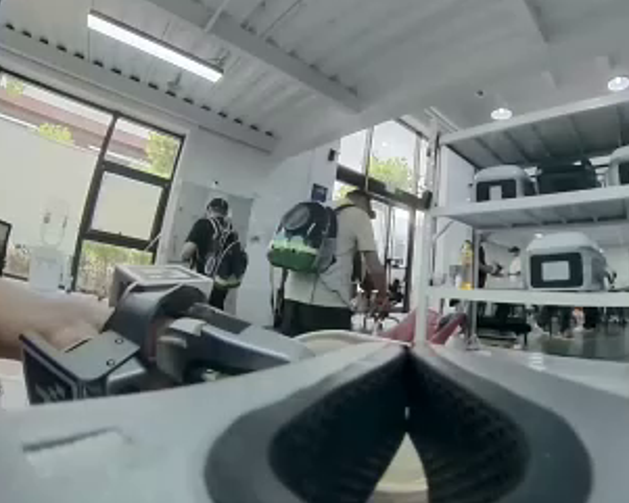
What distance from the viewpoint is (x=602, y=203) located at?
3.501 feet

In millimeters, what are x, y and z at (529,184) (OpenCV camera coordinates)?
(1177, -339, 1443)

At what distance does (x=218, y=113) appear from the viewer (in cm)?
453.0

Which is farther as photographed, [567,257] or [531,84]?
[531,84]

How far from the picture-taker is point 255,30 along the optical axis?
254.8 cm

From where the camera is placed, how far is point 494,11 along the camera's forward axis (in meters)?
1.639

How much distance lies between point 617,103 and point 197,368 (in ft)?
5.601

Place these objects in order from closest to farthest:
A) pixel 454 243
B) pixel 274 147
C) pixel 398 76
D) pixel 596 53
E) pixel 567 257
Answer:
pixel 567 257, pixel 596 53, pixel 398 76, pixel 274 147, pixel 454 243

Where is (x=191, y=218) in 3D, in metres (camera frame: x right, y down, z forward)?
(-1.798, -0.440, 4.687)

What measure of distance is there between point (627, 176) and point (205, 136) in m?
4.977

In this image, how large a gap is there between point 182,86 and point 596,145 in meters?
4.597

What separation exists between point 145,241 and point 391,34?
4187 mm

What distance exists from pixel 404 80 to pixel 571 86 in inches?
102.24

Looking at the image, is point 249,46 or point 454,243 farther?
point 454,243

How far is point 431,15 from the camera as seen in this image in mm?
1888

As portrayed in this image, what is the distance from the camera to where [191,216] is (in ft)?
15.359

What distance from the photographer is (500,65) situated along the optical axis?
75.34 inches

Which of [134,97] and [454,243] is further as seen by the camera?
[454,243]

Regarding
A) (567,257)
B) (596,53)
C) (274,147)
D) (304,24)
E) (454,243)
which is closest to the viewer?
(567,257)

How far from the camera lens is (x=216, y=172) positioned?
4739 mm

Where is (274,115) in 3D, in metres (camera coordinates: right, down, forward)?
(-0.629, -1.882, 4.302)

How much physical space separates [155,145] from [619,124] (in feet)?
17.280

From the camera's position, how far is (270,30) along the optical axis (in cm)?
250.7
